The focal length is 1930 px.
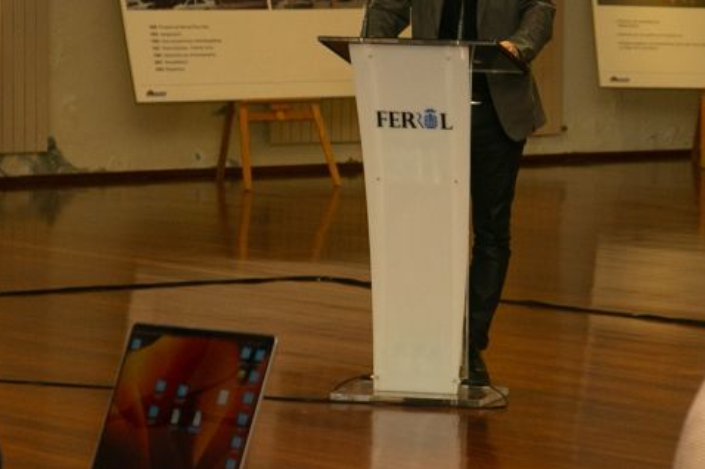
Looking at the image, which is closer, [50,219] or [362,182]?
[50,219]

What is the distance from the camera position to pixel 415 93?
5596mm

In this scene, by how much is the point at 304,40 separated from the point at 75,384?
6604 millimetres

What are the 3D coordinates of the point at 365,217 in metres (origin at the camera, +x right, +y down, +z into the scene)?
(0.07, -0.09, 10.77)

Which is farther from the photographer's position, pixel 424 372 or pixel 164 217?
pixel 164 217

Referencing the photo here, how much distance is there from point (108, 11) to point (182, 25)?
0.73 metres

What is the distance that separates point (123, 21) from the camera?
12.3 m

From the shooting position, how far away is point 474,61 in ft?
19.1

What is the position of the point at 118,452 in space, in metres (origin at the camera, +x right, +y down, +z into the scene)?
(-0.38, 0.36, 3.20)

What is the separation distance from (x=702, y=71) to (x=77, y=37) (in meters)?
4.62

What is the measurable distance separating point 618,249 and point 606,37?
4.75 meters

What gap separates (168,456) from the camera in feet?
10.3

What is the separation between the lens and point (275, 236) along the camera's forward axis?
984 centimetres

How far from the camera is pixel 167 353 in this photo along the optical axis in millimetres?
3205

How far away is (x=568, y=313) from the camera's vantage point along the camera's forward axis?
300 inches

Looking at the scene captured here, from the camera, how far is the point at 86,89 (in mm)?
12683

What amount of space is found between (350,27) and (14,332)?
620 cm

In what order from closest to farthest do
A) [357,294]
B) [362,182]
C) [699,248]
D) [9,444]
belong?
[9,444] < [357,294] < [699,248] < [362,182]

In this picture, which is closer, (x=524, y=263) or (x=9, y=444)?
(x=9, y=444)

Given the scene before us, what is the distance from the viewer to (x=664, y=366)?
657 centimetres

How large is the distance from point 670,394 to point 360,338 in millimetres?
1372

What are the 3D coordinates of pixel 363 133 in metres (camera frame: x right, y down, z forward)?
(0.03, -0.30, 5.67)

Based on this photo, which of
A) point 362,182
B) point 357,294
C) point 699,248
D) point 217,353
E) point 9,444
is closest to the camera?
point 217,353
